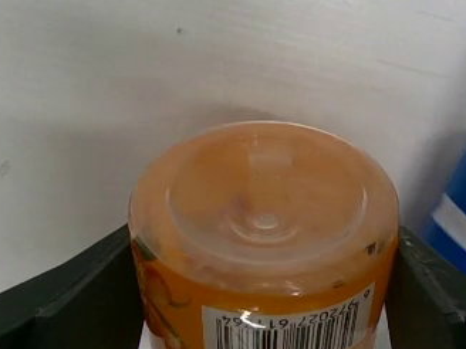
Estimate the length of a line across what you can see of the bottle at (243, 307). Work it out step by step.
Real size ≈ 5.5 cm
Opposite edges: (148, 325), (387, 282)
Size in pixels = √((387 - 148)² + (325 - 282)²) = 243 px
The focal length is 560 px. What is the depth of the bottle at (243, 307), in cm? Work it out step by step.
Distance from the camera = focal length × real size / size in pixels = 560 × 5.5 / 243 = 12.7 cm
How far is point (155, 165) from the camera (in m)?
0.137
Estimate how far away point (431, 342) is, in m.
0.098
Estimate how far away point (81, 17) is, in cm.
16.5
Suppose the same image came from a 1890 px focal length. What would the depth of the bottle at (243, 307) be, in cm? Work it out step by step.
Distance from the camera = focal length × real size / size in pixels = 1890 × 5.5 / 243 = 42.8 cm
